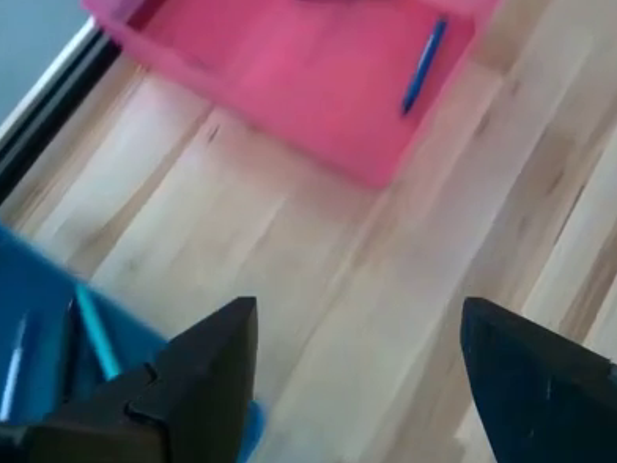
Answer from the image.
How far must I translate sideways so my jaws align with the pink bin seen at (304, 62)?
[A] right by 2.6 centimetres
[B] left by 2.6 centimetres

B

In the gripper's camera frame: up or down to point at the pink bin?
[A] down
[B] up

B

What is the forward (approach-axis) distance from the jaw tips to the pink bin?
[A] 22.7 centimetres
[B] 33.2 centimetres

B

